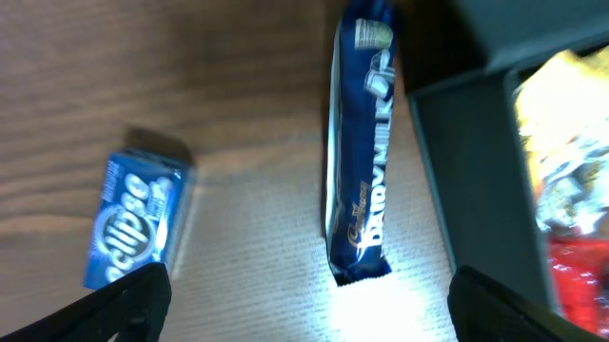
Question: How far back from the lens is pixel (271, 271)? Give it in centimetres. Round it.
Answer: 19 centimetres

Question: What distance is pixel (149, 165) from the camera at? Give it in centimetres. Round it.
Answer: 15 centimetres

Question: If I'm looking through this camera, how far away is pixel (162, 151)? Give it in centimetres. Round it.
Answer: 18 centimetres

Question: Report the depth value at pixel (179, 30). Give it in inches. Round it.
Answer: 7 inches

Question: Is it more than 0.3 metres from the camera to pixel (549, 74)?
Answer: no

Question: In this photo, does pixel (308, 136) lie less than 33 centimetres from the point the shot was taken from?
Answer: yes

